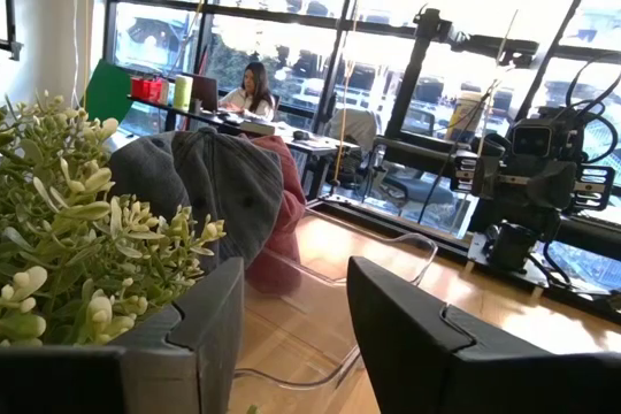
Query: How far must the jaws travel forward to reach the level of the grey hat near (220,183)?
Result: The grey hat near (220,183): 20.0 cm.
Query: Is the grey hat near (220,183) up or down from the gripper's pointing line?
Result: Shift down.
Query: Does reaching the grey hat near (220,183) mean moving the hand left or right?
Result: Confirmed: left.
